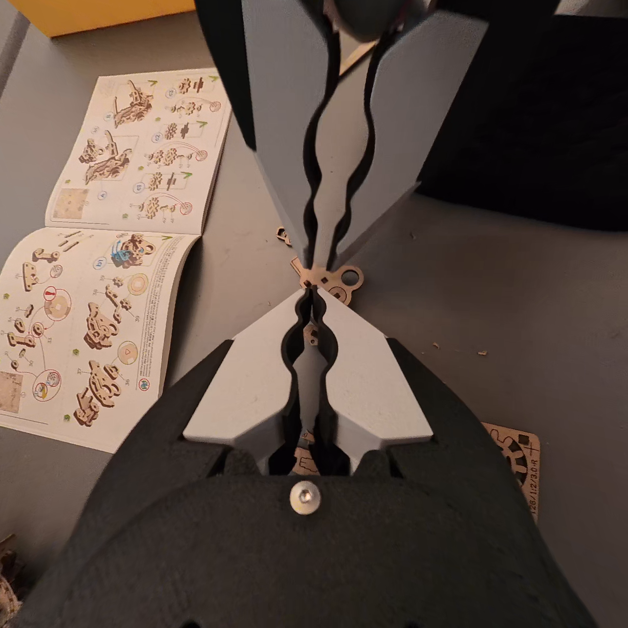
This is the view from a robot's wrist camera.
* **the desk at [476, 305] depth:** 151 millimetres
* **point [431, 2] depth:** 69 millimetres
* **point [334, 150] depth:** 189 millimetres
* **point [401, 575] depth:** 41 millimetres
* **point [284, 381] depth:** 79 millimetres
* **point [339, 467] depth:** 142 millimetres
